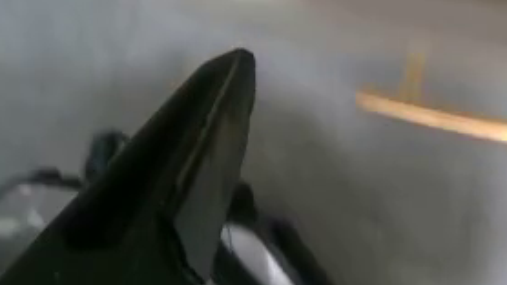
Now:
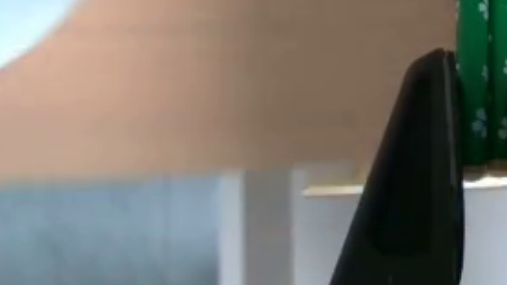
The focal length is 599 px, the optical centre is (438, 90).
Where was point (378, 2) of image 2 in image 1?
out of view
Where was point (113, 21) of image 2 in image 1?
out of view
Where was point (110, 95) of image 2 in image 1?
out of view
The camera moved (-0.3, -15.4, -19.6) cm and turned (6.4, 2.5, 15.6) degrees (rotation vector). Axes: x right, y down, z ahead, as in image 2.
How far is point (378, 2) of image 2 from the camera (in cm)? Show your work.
Match in image 1: out of view, so can't triangulate
Depth by eye ≈ 20.7 cm
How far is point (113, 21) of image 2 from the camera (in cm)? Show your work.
Match in image 1: out of view, so can't triangulate
Depth by eye ≈ 20.8 cm
